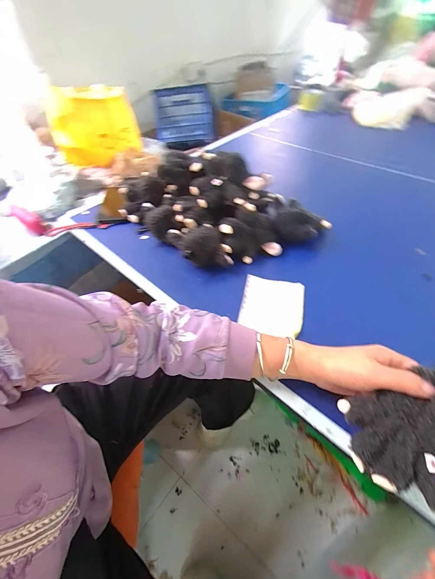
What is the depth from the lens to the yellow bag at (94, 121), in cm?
77.6
